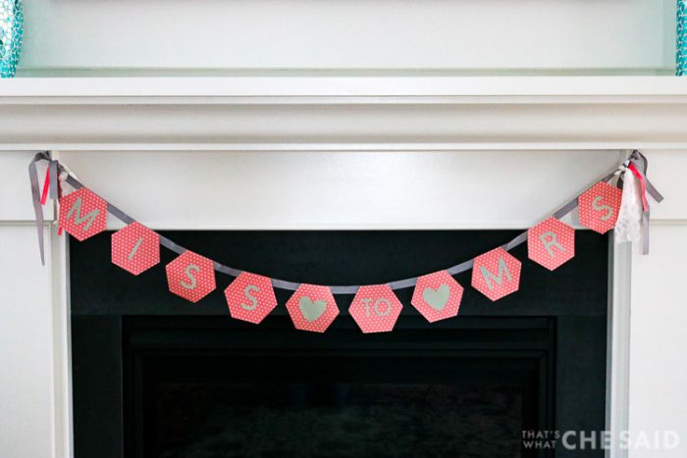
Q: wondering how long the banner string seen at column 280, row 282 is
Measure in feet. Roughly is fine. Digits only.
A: 4
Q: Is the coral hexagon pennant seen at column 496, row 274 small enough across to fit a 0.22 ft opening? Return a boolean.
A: False
